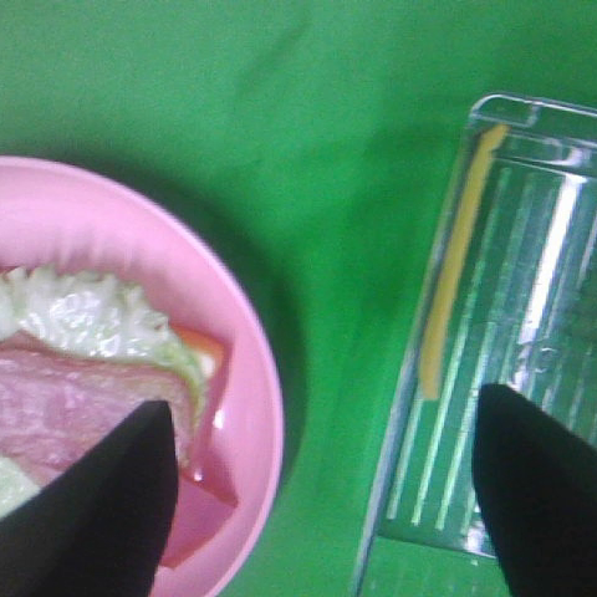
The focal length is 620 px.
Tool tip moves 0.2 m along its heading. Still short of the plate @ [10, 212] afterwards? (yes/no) No.
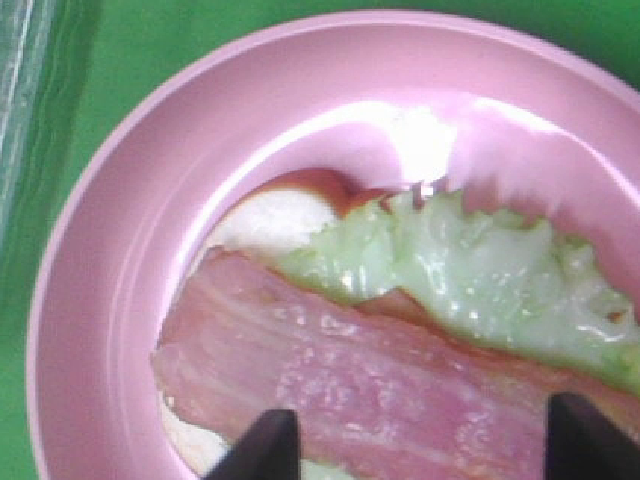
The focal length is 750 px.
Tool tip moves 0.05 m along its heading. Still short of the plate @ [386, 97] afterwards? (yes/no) Yes.
